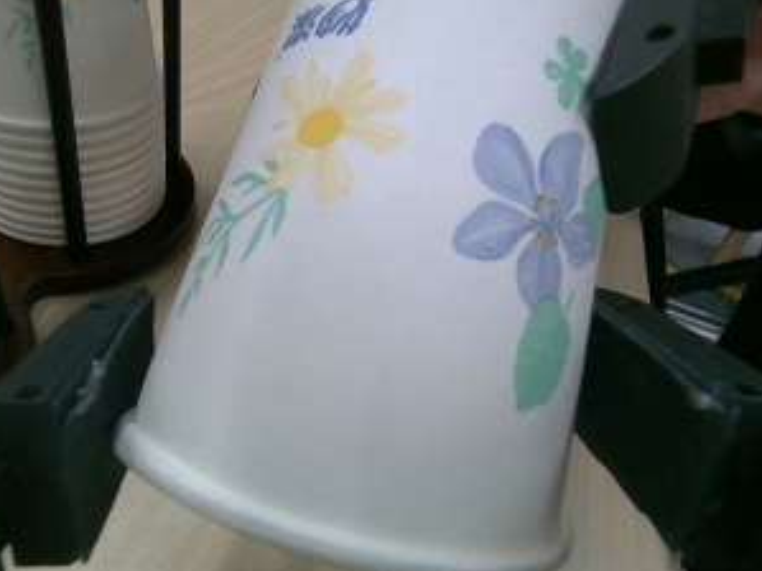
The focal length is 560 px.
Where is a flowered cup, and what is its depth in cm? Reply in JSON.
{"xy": [350, 419], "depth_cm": 6.4}
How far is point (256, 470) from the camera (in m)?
0.065
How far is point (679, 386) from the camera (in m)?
0.066
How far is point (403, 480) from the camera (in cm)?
6.4
